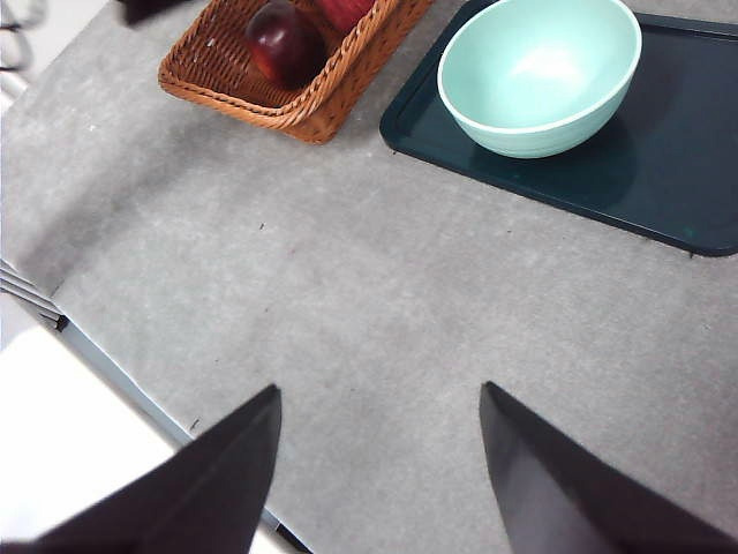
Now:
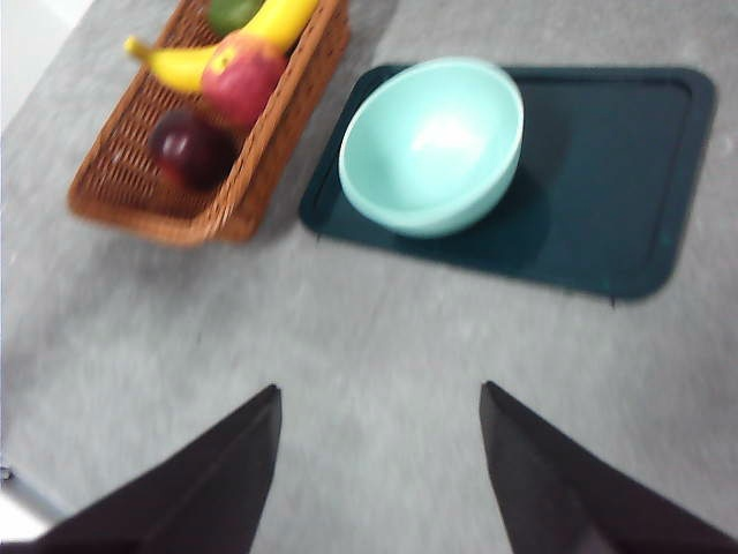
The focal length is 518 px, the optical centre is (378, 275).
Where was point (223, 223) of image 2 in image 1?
[308, 113]
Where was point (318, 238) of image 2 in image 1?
[395, 151]
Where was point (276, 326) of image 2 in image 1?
[339, 225]
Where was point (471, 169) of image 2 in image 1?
[568, 103]
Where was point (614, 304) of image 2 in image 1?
[692, 254]
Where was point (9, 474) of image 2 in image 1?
[60, 317]
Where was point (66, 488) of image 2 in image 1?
[111, 340]
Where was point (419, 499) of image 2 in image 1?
[453, 403]
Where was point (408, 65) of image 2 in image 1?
out of view
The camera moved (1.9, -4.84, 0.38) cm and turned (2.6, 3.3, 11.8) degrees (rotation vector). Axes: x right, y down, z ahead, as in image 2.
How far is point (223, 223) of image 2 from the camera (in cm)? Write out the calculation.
Same point in image 1: (308, 113)
Lens distortion: small
Without the rotation = (308, 113) rotated by (-2.6, -3.3, -11.8) degrees = (249, 157)
Disparity in y = 157 − 223 = -66 px
Pixels from centre = 157 − 275 = -118 px
Depth = (focal length × move down − pixels from centre × move ahead) ÷ disparity = (518 × (-4.84) − (-118) × 0.38) ÷ (-66) = (-2507.12 − (-44.84)) ÷ (-66) = -2462.28 ÷ (-66) = 37.3 cm
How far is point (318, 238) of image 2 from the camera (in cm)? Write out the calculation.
Same point in image 1: (395, 151)
Lens distortion: small
Without the rotation = (395, 151) rotated by (-2.6, -3.3, -11.8) degrees = (342, 178)
Disparity in y = 178 − 238 = -60 px
Pixels from centre = 178 − 275 = -97 px
Depth = (focal length × move down − pixels from centre × move ahead) ÷ disparity = (518 × (-4.84) − (-97) × 0.38) ÷ (-60) = (-2507.12 − (-36.86)) ÷ (-60) = -2470.26 ÷ (-60) = 41.2 cm
